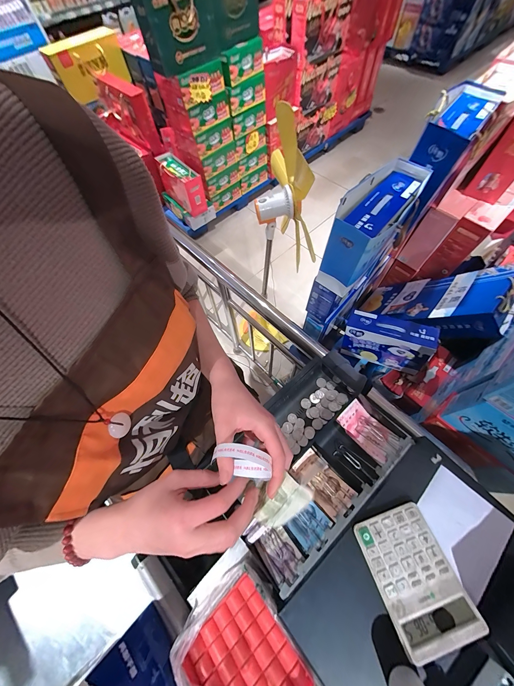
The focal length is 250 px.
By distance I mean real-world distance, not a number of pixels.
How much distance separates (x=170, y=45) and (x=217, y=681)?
7.376 feet

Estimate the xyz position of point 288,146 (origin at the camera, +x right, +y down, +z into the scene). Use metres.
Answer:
(0.092, -0.575, 0.719)

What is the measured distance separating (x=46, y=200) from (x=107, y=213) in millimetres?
42

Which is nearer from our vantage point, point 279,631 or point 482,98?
point 279,631

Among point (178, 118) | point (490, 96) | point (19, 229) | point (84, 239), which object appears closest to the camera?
point (19, 229)

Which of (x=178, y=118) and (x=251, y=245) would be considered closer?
(x=178, y=118)

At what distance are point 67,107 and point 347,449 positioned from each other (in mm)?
654

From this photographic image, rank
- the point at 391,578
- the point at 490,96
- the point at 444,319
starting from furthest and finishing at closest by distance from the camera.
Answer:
the point at 444,319
the point at 490,96
the point at 391,578

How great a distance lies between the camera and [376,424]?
572 millimetres

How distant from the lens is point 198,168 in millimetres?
1748

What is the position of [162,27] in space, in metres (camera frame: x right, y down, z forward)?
(-0.465, -1.549, 1.207)

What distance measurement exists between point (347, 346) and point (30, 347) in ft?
3.785

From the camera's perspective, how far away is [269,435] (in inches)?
11.28

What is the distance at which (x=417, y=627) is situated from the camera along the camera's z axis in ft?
1.170

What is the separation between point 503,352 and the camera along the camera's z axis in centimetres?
79.7

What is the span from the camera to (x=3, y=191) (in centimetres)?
15.1

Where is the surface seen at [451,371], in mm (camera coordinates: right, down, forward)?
(927, 138, 1172)

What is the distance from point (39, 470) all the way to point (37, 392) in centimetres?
6.3

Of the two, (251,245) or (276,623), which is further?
(251,245)

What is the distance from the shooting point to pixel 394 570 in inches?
15.39

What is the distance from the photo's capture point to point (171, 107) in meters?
1.576

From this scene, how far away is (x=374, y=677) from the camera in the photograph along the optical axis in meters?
0.353

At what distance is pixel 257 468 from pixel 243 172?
240.5 cm
